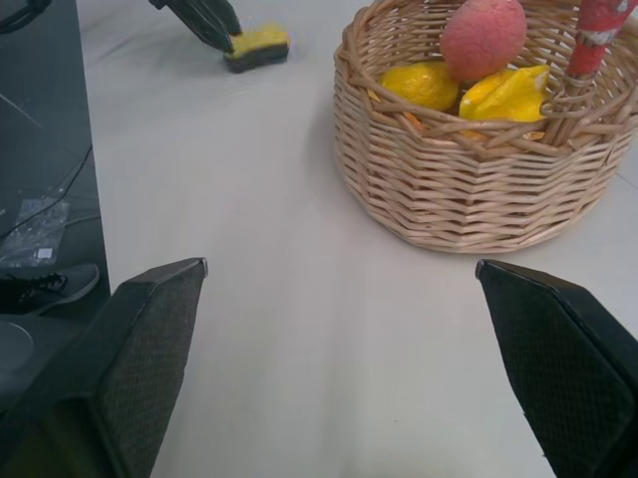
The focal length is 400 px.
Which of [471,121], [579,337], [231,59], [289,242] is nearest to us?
[579,337]

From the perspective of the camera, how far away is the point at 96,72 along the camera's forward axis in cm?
42.9

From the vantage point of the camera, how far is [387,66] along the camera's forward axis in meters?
0.327

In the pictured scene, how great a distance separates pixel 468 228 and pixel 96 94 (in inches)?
15.23

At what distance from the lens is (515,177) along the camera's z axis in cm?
20.0

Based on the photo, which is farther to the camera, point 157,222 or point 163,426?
point 157,222

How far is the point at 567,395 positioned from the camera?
0.066 meters

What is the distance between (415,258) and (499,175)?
78 millimetres

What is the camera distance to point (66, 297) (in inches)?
35.35

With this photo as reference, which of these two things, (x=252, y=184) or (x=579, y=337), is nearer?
(x=579, y=337)

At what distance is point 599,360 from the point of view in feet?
0.198

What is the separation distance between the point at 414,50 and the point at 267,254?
0.215 metres

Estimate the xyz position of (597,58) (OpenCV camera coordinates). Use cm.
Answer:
(11.4, -7.2, 15.7)

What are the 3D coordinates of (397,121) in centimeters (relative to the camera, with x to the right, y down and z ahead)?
(4.4, -6.2, 20.8)

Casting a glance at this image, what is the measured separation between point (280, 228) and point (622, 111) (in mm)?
205

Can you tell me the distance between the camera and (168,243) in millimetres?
282

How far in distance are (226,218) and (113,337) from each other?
0.234 metres

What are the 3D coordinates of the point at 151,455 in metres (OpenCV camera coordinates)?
(-0.028, 0.038, 0.067)

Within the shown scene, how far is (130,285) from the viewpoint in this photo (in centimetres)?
7.3

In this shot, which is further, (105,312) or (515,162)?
(515,162)

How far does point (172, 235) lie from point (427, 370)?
0.194m

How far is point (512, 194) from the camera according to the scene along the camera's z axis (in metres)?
0.210

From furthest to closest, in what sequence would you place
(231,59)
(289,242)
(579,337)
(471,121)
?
1. (231,59)
2. (289,242)
3. (471,121)
4. (579,337)
